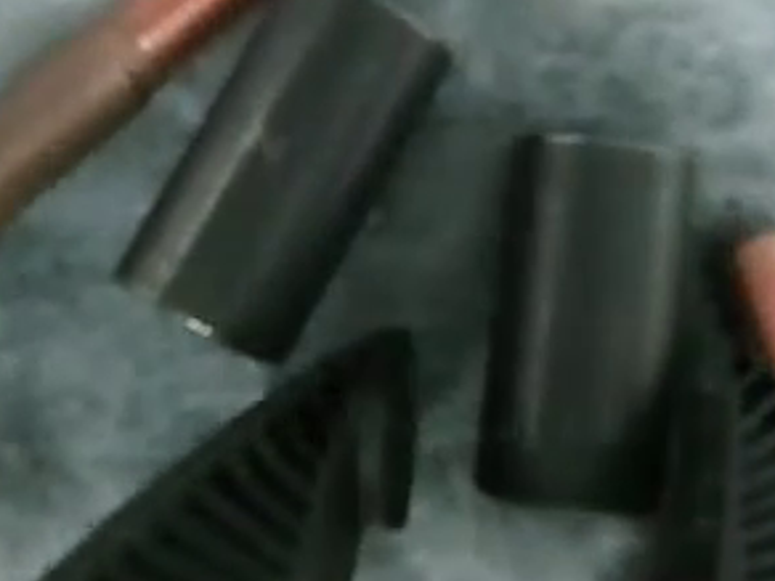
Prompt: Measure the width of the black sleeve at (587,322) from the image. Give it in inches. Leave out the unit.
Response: 0.7

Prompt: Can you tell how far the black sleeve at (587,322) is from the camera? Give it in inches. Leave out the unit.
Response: 4.3

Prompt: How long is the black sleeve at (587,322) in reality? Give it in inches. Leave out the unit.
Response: 1.3

